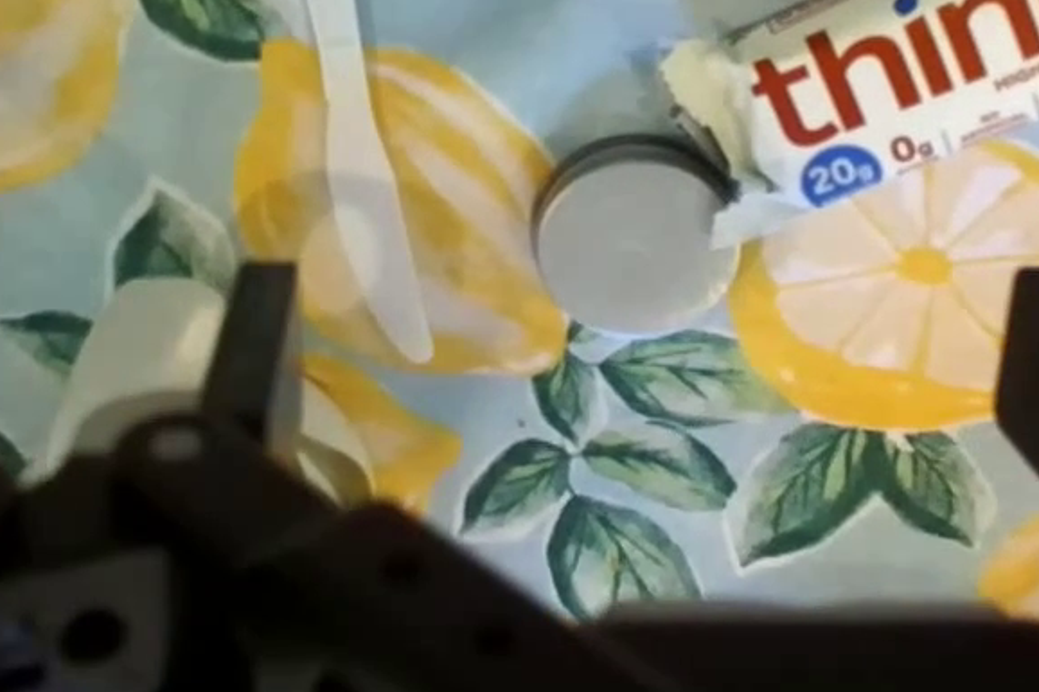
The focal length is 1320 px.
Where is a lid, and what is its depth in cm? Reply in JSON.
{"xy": [633, 265], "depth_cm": 28.0}
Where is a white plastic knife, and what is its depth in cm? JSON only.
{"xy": [362, 184], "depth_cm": 28.5}
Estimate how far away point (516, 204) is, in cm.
28.4
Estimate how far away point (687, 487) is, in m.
0.31
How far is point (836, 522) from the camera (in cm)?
31.2
